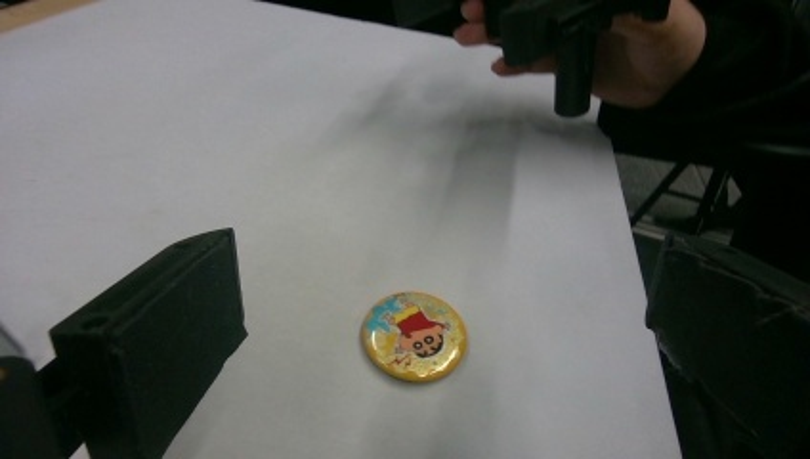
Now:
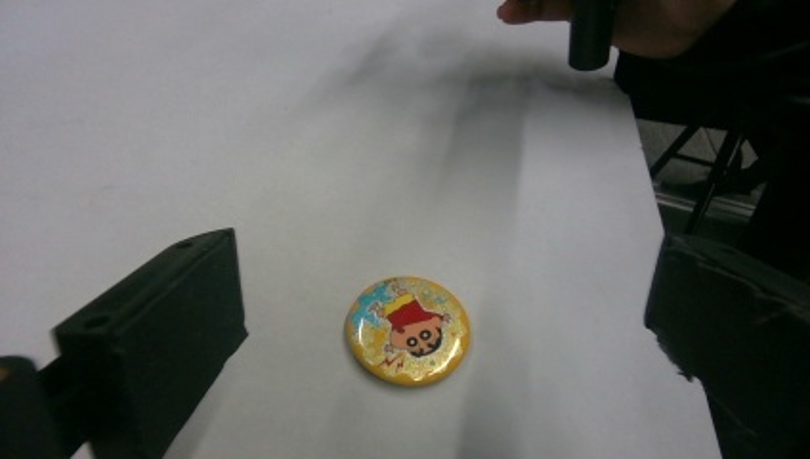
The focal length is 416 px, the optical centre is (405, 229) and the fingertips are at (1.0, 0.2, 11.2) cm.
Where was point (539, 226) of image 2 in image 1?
[528, 251]
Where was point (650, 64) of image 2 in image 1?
[627, 112]
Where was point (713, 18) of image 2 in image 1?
[678, 75]
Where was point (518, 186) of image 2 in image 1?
[510, 216]
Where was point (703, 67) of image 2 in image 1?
[674, 115]
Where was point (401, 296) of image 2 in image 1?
[408, 308]
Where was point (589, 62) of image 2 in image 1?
[573, 109]
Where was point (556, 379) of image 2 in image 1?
[542, 379]
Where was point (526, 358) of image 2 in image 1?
[515, 361]
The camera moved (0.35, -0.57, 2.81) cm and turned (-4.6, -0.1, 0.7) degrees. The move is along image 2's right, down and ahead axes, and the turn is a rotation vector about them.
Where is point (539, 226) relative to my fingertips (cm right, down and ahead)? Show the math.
In image 1: (528, 251)
Lens distortion: small
With the camera's turn undone = (528, 251) rotated by (4.6, 0.1, -0.7) degrees = (529, 216)
Shift in x = 529 - 539 = -10 px
Pixels from centre = 529 - 405 = 124 px
Depth = (focal length * move right - pixels from centre * move ahead) / shift = (416 * 0.35 - 124 * 2.81) / (-10) = (145.6 - 348.44) / (-10) = -202.84 / (-10) = 20.3 cm
Right of the camera = (x - centre x) * depth / focal length = (539 - 405) * 20.3 / 416 = 6.5 cm
Down from the camera = (y - centre y) * depth / focal length = (226 - 229) * 20.3 / 416 = -0.1 cm
Offset = (right, down, depth) - fingertips = (6.5, -0.1, 20.3) - (1.0, 0.2, 11.2) = (5.5, -0.3, 9.1) cm
Is that point where the fingertips would close? no
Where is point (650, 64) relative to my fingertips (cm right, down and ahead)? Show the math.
In image 1: (627, 112)
Lens distortion: small
With the camera's turn undone = (627, 112) rotated by (4.6, 0.1, -0.7) degrees = (632, 72)
Shift in x = 632 - 650 = -18 px
Pixels from centre = 632 - 405 = 227 px
Depth = (focal length * move right - pixels from centre * move ahead) / shift = (416 * 0.35 - 227 * 2.81) / (-18) = (145.6 - 637.87) / (-18) = -492.27 / (-18) = 27.3 cm
Right of the camera: about 16.3 cm
Down from the camera: about -11.0 cm
Offset = (right, down, depth) - fingertips = (16.3, -11.0, 27.3) - (1.0, 0.2, 11.2) = (15.3, -11.2, 16.1) cm
Is that point where the fingertips would close? no
